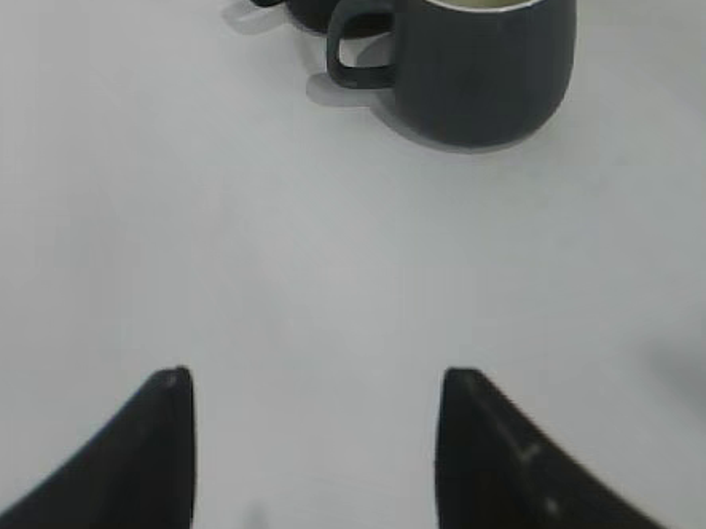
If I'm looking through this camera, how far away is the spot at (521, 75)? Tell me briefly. Looking through the camera, the spot at (521, 75) is about 360 mm away.
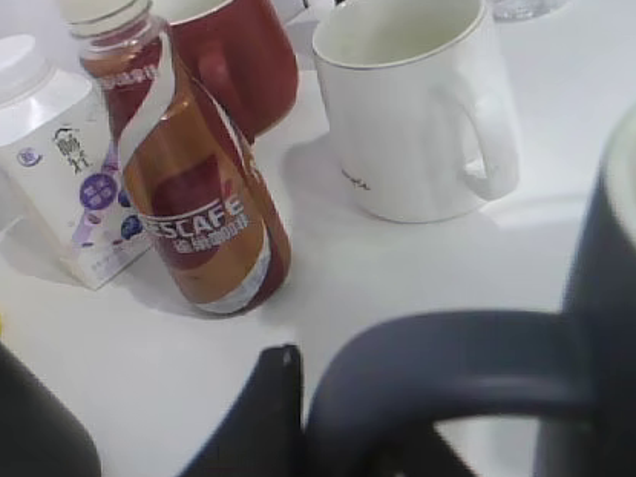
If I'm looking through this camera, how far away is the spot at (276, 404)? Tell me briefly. Looking through the camera, the spot at (276, 404) is about 97 mm away.
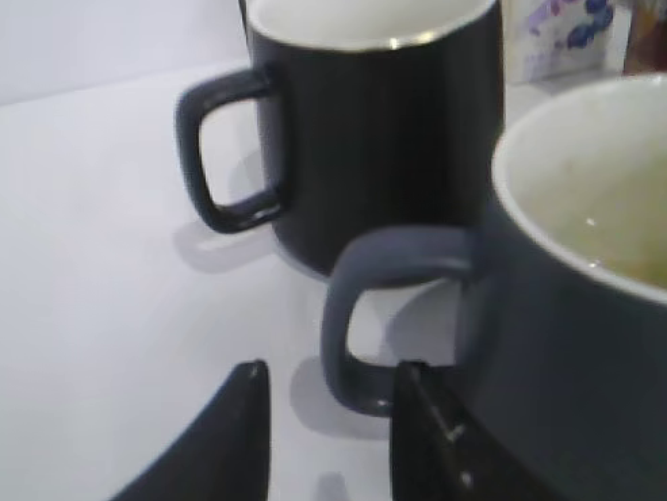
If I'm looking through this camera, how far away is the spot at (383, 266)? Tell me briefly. Looking through the camera, the spot at (383, 266) is about 148 mm away.
